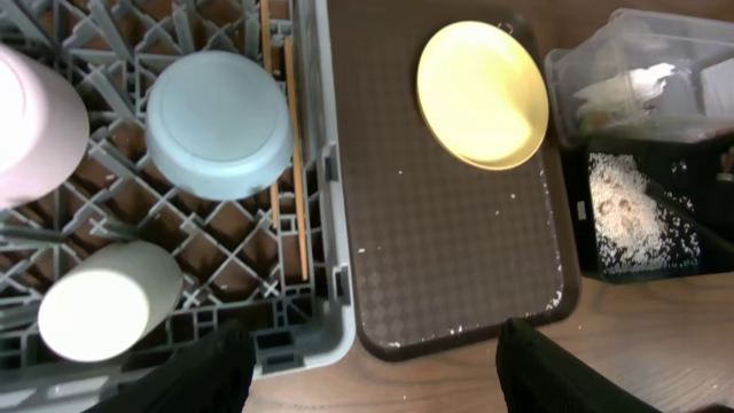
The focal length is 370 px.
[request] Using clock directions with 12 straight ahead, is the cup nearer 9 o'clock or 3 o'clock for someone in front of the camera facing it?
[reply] 3 o'clock
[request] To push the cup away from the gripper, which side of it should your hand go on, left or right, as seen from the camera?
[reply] Right
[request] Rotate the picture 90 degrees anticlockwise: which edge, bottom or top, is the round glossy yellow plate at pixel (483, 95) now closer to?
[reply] Top
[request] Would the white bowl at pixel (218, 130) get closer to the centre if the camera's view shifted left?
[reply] Yes
